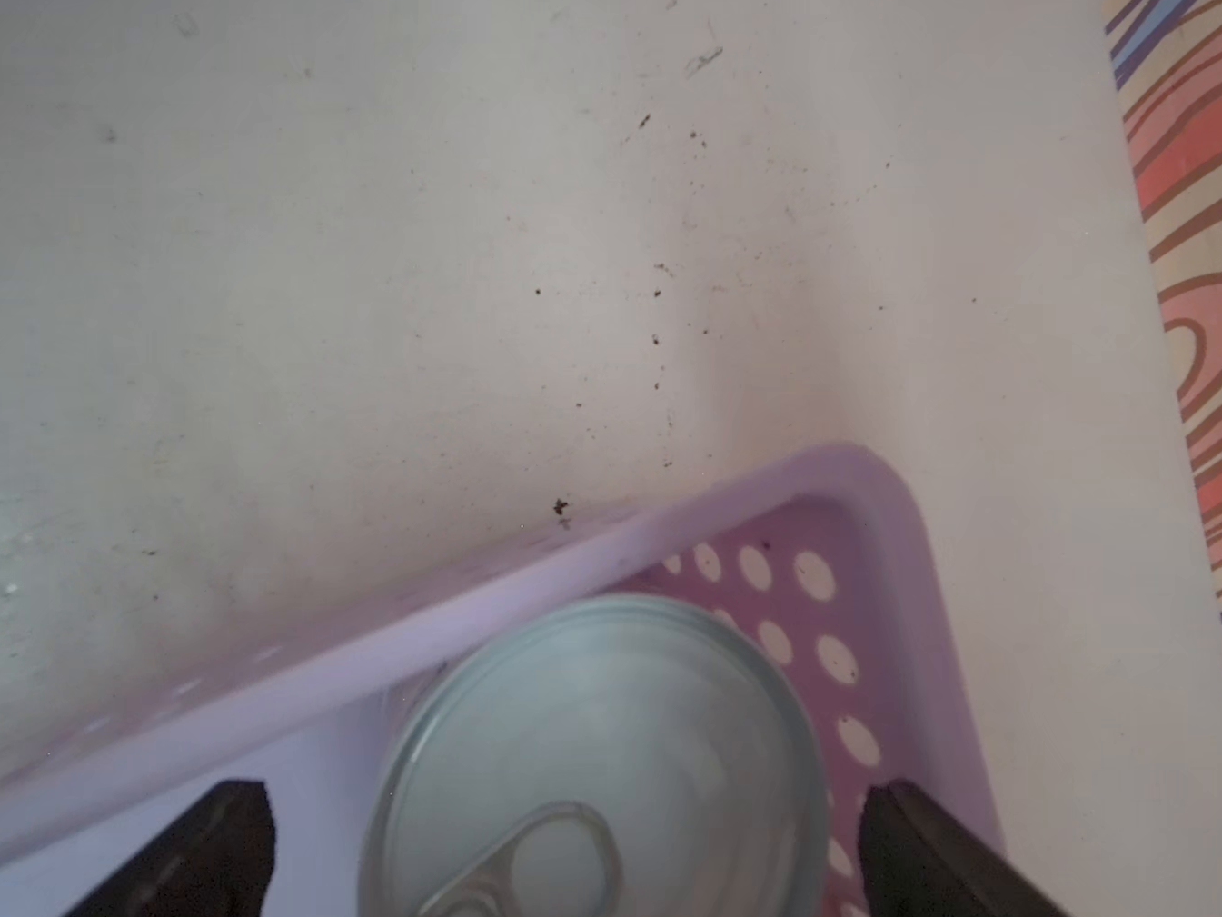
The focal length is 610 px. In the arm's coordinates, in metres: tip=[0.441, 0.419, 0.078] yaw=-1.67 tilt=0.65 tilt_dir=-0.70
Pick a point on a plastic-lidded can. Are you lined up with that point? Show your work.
Plastic-lidded can: at (591, 871)
Spot straight below the gripper: (578, 814)
Offset right in the picture: about 0.002 m
Offset up in the picture: about -0.009 m
Picture right, in the arm's axes = (cos(yaw), sin(yaw)) = (cos(-1.67), sin(-1.67)) = (-0.099, -0.995)
Picture up, in the arm's axes = (-sin(yaw), cos(yaw)) = (0.995, -0.099)
Move = offset right * picture right + offset up * picture up = 0.002 * (-0.099, -0.995) + (-0.009) * (0.995, -0.099) = (-0.009, -0.001) m
Target = tip + move = (0.441, 0.419) + (-0.009, -0.001) = (0.432, 0.418) m
Length of the move = sqrt((-0.009)^2 + (-0.001)^2) = 0.009 m
Lined up (within 0.02 m)? 0.009 < 0.02, so yes
